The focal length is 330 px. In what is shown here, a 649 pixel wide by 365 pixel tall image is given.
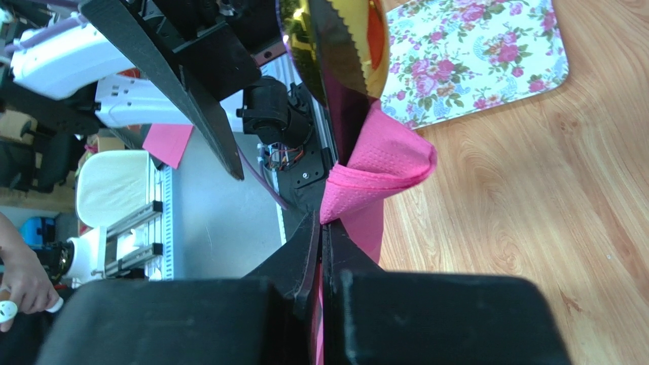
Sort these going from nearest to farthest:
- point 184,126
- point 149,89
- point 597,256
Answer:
point 597,256, point 149,89, point 184,126

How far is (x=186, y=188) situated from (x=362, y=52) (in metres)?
0.777

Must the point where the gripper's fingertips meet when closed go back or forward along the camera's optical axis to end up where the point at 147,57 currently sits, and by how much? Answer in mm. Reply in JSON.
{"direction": "forward", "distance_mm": 35}

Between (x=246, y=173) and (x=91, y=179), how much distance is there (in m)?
0.979

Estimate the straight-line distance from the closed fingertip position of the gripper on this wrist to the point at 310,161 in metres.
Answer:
0.425

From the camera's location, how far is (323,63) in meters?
0.092

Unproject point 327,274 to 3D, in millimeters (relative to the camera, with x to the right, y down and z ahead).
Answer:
(2, 23, 82)

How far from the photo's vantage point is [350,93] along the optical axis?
0.103 m

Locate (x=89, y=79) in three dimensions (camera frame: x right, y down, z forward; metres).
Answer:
(-0.262, -0.116, 0.369)

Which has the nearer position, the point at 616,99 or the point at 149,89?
the point at 616,99

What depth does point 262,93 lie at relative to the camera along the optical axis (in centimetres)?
48.9

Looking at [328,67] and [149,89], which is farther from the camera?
[149,89]

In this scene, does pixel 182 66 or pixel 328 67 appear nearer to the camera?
pixel 328 67

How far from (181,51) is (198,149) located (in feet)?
2.050

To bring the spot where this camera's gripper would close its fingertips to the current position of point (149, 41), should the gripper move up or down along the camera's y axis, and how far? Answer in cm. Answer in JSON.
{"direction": "up", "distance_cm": 9.5}

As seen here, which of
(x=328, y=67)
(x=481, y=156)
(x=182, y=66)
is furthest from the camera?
(x=481, y=156)

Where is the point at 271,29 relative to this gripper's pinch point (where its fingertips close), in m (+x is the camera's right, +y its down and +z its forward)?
(-0.034, -0.126, 0.083)

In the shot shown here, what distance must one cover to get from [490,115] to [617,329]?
26.0 cm

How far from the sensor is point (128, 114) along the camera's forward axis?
1.492ft

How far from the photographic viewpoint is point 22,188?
295.3cm

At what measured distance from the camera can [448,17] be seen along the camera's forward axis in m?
0.480

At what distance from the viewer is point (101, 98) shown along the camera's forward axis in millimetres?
436

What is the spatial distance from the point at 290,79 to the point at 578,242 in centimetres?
52.7

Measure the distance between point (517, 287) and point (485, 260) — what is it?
0.407 meters

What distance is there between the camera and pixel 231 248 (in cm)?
65.6

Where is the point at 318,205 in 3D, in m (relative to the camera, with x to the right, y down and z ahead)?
(-0.003, 0.040, 0.546)

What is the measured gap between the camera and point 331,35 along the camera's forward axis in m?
0.091
